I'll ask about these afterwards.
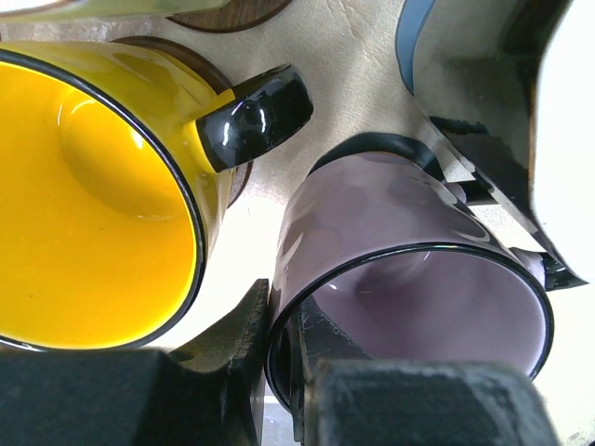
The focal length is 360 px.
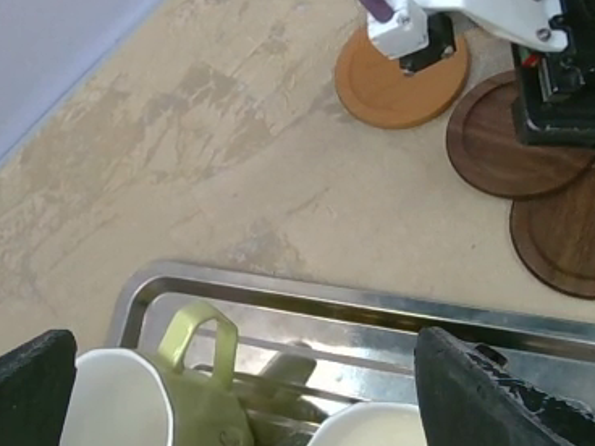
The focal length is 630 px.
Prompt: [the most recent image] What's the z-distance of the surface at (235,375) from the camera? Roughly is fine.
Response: Approx. 40 cm.

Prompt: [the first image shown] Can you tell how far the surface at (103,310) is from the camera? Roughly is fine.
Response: Approx. 13 cm.

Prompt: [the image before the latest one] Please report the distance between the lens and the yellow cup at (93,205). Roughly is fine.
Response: Approx. 17 cm.

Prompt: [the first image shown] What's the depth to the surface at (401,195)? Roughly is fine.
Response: Approx. 12 cm.

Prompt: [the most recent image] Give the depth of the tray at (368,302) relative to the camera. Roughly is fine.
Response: Approx. 39 cm.

